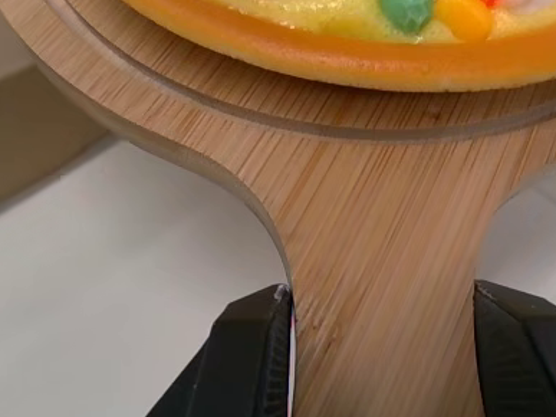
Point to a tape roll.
I don't see a tape roll.
